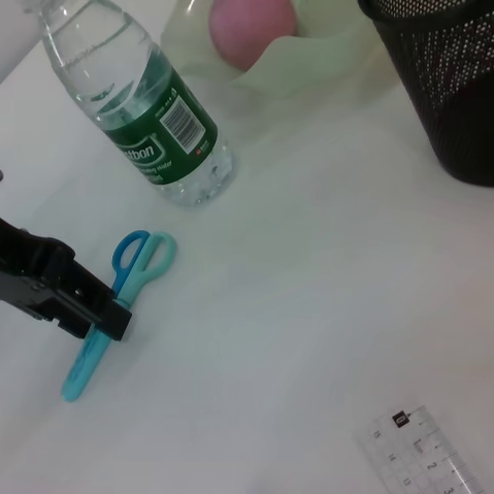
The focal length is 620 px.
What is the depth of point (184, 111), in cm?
37.8
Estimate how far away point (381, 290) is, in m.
0.303
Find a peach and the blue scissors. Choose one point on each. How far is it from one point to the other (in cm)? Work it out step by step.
Peach: at (253, 27), depth: about 43.5 cm
Blue scissors: at (126, 280), depth: about 40.8 cm
Gap across the image: about 19.4 cm
Depth gap = 43.5 - 40.8 = 2.7 cm
Straight-line distance = sqrt(gap across the image^2 + depth gap^2) = sqrt(19.4^2 + 2.7^2) = 19.6 cm
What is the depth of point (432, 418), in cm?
23.9
